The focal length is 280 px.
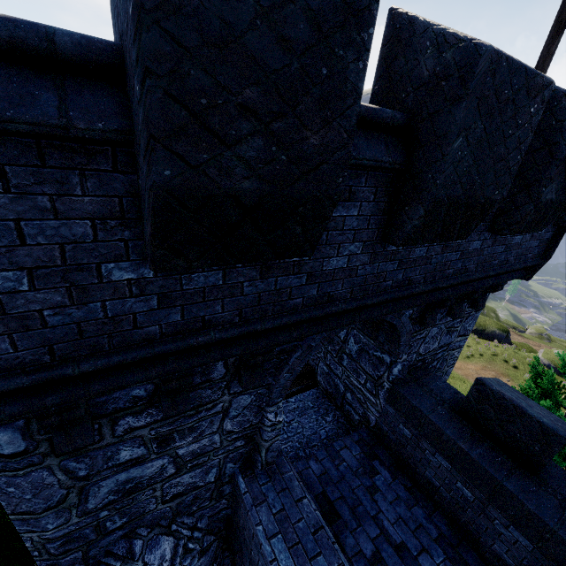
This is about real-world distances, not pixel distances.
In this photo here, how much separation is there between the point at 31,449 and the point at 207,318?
2.30 m

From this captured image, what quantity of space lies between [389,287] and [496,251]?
2767 millimetres

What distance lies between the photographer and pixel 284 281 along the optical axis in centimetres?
292

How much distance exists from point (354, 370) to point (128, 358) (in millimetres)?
6003

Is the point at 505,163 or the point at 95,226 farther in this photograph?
the point at 505,163

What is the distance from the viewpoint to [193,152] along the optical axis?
1.51 m

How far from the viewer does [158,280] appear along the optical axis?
226 cm

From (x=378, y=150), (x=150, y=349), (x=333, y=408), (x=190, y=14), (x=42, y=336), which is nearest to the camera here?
(x=190, y=14)

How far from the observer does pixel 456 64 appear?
245cm

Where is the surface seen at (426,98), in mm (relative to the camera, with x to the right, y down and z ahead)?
(1374, -1763, 2705)

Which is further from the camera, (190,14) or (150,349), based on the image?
(150,349)

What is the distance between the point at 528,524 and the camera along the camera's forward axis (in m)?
4.32

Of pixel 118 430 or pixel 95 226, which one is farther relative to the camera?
pixel 118 430

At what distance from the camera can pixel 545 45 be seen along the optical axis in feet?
17.3

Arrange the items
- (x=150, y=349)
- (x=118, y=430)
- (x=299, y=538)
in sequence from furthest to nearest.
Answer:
1. (x=299, y=538)
2. (x=118, y=430)
3. (x=150, y=349)

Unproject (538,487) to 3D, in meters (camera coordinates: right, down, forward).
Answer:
(4.10, 3.29, 4.54)

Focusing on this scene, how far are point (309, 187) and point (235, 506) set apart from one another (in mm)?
5671

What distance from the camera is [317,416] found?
25.7 feet

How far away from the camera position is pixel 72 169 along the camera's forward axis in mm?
1697

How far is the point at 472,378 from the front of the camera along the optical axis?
29828 mm

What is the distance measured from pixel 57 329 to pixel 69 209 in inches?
35.1

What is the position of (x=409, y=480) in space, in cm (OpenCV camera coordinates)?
(272, 426, 610)

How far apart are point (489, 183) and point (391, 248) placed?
1.20 m
